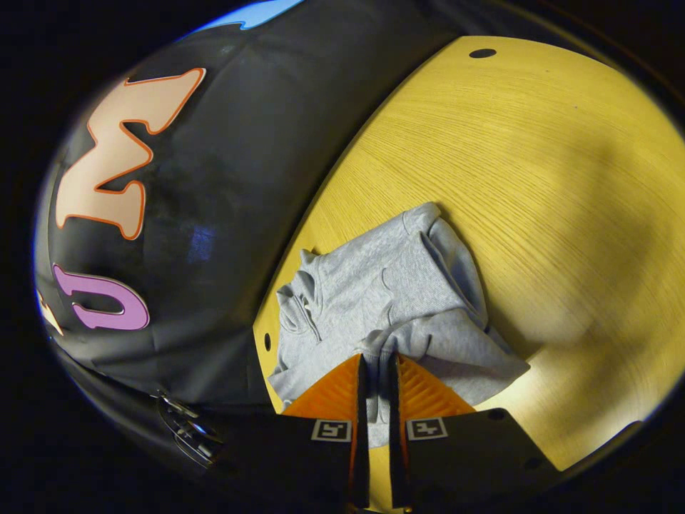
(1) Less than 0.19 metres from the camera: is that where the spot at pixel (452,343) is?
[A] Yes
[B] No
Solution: [A]
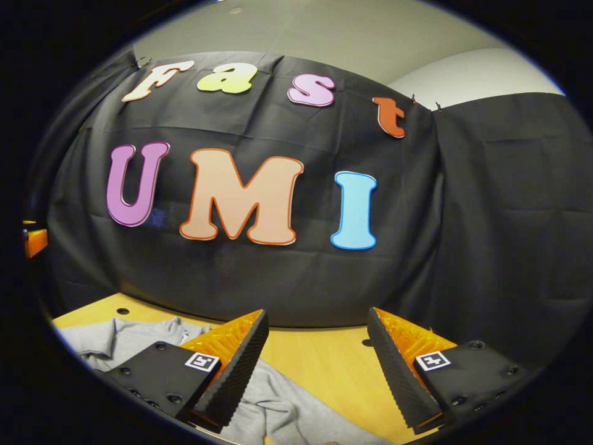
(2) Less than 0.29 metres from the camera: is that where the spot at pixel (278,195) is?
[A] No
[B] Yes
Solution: [A]
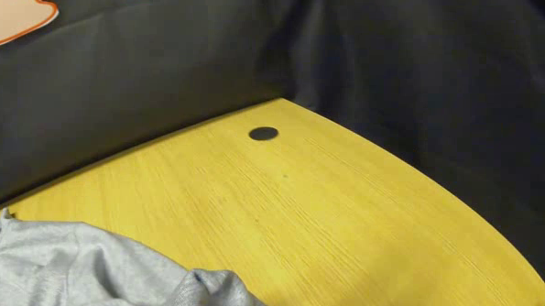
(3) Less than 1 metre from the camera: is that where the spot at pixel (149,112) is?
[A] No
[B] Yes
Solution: [B]
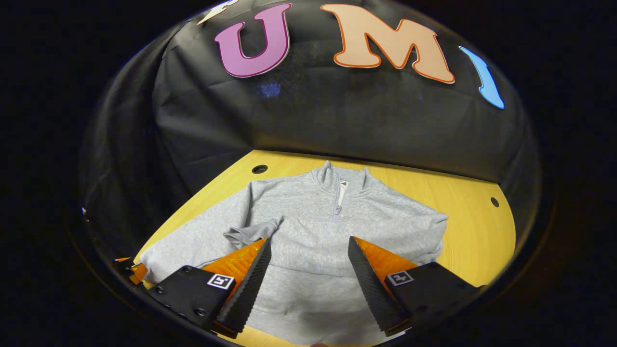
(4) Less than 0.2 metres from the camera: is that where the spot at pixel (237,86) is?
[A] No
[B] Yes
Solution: [A]
